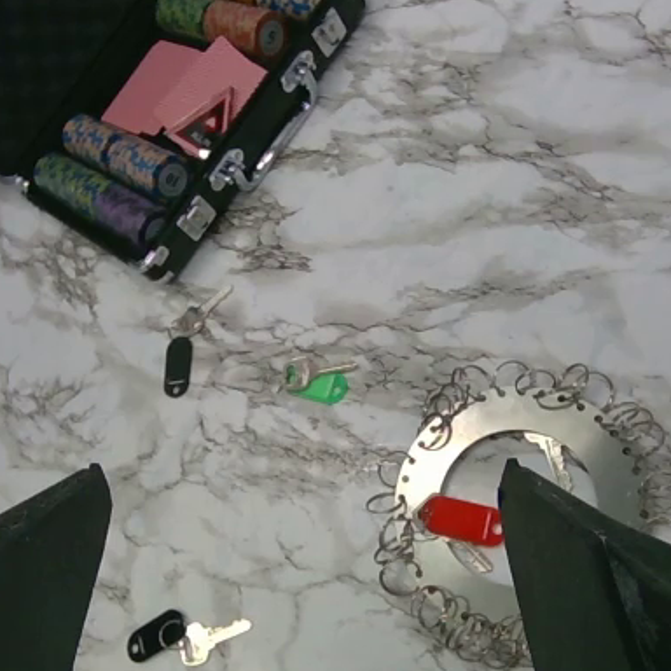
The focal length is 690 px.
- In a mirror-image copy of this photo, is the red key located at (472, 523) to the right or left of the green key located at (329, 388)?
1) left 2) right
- 1
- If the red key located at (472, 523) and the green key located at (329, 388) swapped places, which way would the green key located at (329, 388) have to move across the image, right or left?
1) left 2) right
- 2
